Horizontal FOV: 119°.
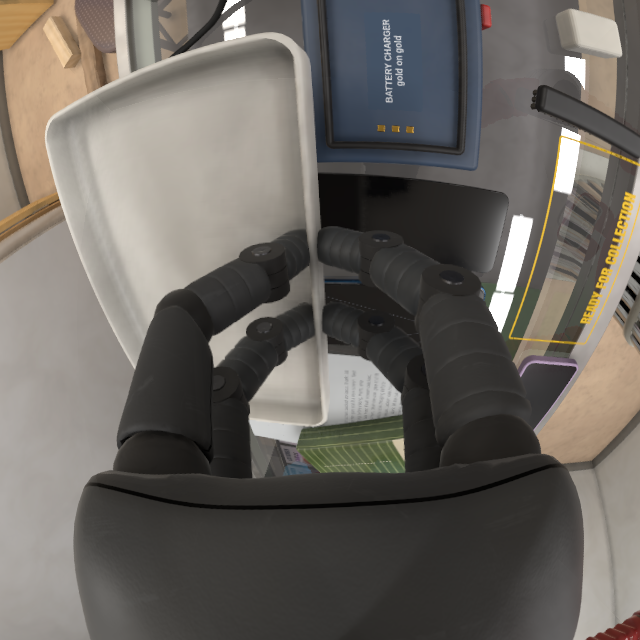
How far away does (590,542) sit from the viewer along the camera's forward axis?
4.040 feet

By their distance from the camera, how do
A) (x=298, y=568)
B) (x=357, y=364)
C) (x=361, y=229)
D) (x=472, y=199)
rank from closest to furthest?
(x=298, y=568), (x=472, y=199), (x=361, y=229), (x=357, y=364)

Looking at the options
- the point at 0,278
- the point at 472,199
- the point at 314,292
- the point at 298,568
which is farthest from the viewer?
the point at 0,278

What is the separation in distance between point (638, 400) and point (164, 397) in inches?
102.68

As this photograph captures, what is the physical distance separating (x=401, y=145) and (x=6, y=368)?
139.4cm

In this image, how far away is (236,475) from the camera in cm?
7.7

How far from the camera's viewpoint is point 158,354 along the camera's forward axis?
6.0 centimetres

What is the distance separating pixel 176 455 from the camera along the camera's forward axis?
44 millimetres

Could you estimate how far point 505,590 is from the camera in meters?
0.02

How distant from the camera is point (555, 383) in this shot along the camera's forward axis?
10.93 inches

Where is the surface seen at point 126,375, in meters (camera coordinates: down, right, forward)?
(0.304, -1.058, 1.445)

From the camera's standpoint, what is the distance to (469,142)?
0.14m

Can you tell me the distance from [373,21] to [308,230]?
0.13 metres

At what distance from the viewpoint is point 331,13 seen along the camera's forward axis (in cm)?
10.8

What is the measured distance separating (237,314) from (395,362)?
0.192ft

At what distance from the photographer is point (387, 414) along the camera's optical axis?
376 mm

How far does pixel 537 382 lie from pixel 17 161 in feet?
8.47

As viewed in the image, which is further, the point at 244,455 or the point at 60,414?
the point at 60,414

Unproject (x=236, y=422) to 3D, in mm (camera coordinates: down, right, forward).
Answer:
(33, -27, 92)

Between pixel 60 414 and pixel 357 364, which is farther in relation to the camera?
pixel 60 414

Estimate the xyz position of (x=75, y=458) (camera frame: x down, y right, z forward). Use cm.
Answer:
(66.1, -116.7, 104.5)

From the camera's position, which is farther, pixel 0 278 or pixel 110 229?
pixel 0 278

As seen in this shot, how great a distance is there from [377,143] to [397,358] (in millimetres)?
117
